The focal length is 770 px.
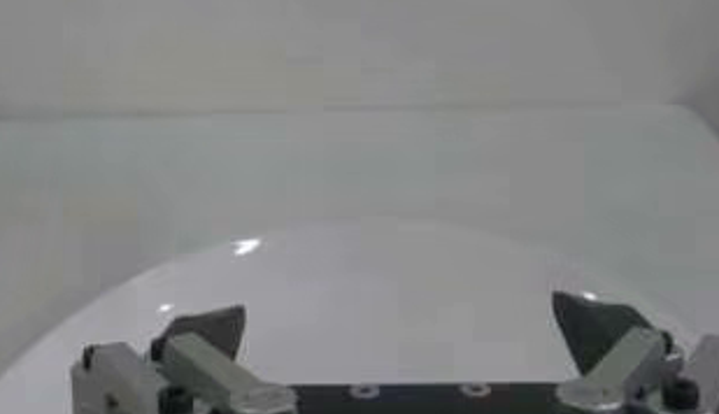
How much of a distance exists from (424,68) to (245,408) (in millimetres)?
495

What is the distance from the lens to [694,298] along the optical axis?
411 millimetres

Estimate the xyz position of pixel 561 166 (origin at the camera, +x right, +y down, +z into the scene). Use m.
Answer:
(0.143, -0.029, 0.540)

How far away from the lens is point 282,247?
1.352 ft

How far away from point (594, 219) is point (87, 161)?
36.1cm

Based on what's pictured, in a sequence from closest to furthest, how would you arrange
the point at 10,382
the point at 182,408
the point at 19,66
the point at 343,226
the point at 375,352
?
the point at 182,408 < the point at 10,382 < the point at 375,352 < the point at 343,226 < the point at 19,66

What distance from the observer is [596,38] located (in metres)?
0.60

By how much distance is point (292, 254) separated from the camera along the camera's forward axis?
1.350ft

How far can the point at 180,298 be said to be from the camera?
1.281ft

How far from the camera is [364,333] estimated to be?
1.270 ft

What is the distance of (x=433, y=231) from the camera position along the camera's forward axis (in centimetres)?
41.2

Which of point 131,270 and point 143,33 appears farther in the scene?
point 143,33

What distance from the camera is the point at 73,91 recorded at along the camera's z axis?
622 millimetres

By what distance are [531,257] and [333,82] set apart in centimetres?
27.6

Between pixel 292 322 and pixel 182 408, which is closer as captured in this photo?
pixel 182 408

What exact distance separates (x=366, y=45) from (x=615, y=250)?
259 millimetres

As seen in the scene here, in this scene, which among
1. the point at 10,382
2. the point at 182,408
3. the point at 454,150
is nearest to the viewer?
the point at 182,408

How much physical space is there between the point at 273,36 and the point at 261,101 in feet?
0.19

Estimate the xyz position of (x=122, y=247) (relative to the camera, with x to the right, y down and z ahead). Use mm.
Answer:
(-144, 24, 470)

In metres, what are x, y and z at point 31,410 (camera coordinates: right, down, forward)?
(-0.136, 0.084, 0.327)

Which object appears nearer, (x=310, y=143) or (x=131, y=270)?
(x=131, y=270)

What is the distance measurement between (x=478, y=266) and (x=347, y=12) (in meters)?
0.27

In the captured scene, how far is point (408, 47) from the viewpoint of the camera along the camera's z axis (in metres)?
0.60
